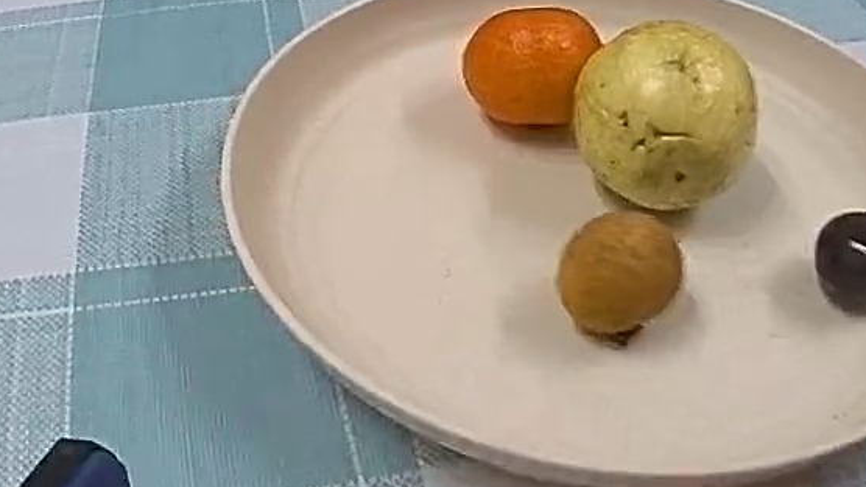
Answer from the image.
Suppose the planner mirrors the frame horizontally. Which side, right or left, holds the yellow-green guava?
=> left
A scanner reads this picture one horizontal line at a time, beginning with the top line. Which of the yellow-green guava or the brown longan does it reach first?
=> the yellow-green guava
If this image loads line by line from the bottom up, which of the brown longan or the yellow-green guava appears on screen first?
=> the brown longan
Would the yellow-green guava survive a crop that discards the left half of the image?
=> yes
